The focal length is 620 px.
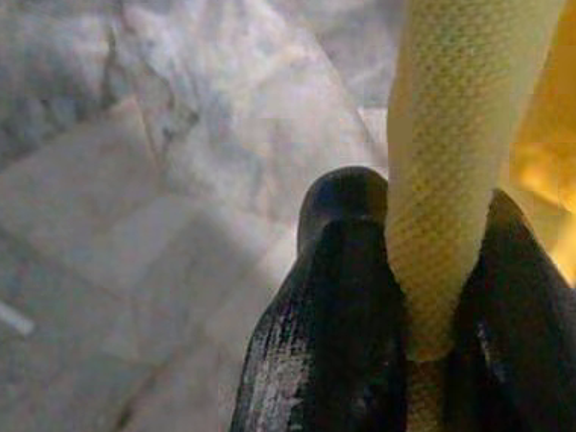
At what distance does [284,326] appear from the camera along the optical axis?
62mm

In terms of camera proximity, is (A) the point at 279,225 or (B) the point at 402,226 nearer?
(B) the point at 402,226

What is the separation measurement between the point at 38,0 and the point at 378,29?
26.65 inches

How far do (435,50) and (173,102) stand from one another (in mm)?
954

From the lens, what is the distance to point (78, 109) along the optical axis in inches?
40.93

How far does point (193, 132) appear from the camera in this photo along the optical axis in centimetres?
94.0

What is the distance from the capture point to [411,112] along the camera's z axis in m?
0.060

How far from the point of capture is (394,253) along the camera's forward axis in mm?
65

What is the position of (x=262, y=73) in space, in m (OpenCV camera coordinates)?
(-0.038, -0.218, 0.935)

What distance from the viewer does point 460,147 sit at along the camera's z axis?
5.9 centimetres

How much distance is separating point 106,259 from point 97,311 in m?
0.072

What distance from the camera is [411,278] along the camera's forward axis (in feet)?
0.213

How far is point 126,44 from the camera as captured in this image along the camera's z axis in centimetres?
105.8

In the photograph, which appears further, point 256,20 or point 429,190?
point 256,20

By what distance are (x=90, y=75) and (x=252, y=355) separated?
107.8 centimetres

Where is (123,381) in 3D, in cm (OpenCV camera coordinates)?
(-21.1, 21.4, 85.3)

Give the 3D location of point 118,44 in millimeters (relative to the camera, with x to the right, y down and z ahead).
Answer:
(-286, -293, 1065)

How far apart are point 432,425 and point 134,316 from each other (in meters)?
0.843

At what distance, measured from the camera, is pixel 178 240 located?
34.94 inches

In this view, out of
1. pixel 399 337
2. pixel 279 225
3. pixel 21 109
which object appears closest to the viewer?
pixel 399 337

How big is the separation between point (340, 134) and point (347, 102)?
51mm

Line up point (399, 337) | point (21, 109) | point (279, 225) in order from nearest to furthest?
point (399, 337) < point (279, 225) < point (21, 109)

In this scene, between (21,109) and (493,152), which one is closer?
(493,152)
